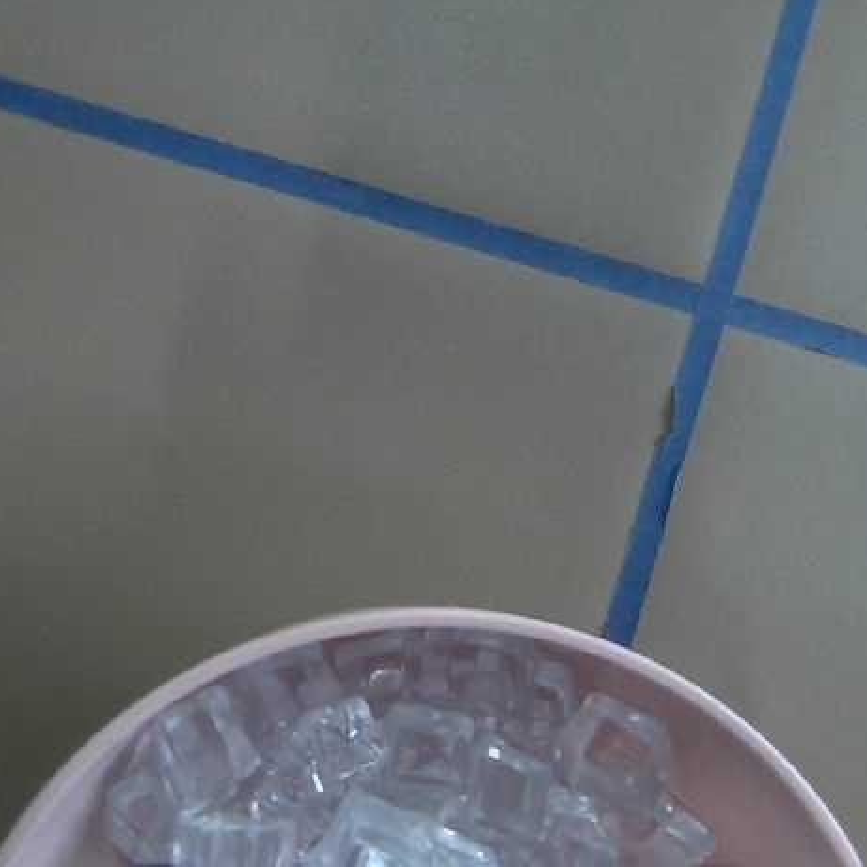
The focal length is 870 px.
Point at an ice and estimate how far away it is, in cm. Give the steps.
Location: (209, 839)
Opposite edges: (175, 839), (296, 839)
Apparent span = 296 − 175 = 121 px
True span ≈ 2.9 cm
Distance = focal length × true span / apparent span = 870 × 2.9 / 121 = 20.9 cm
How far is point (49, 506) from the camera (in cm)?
27.0
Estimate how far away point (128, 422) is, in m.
0.271
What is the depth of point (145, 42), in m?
0.272
